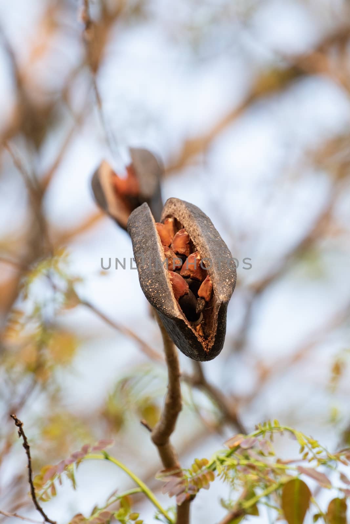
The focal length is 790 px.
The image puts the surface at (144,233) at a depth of 0.408 m.
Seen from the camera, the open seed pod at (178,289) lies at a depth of 0.399 m.
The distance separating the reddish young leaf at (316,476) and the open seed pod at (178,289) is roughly 0.123 m.
